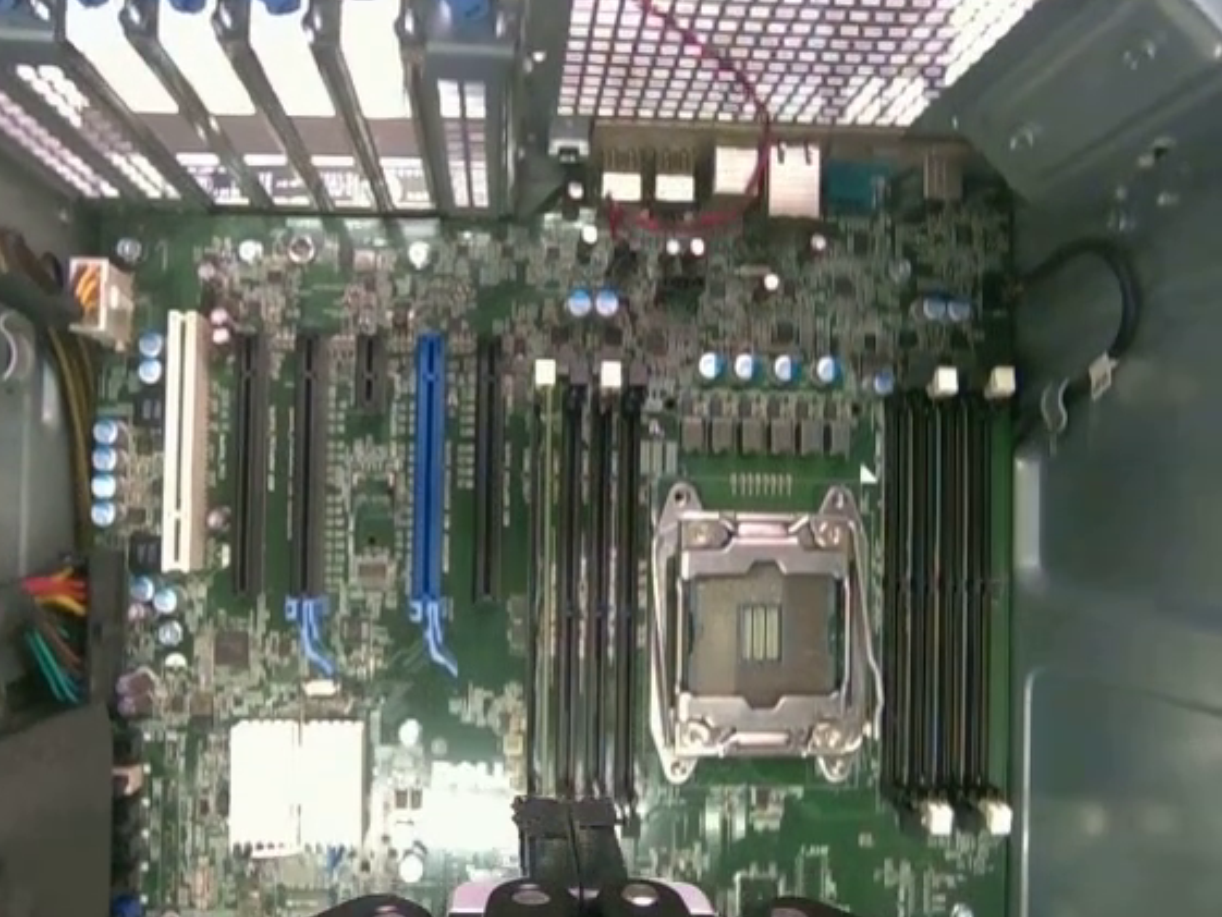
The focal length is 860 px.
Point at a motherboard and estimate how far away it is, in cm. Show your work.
Position in the image: (554, 508)
Endpoints: (131, 593), (1007, 568)
Size in pixels = √((1007 - 131)² + (593 - 568)²) = 876 px
True size ≈ 30.7 cm
Depth = focal length · true size / size in pixels = 860 · 30.7 / 876 = 30.1 cm
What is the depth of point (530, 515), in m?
0.30
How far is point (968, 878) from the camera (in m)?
0.30
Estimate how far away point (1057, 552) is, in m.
0.29
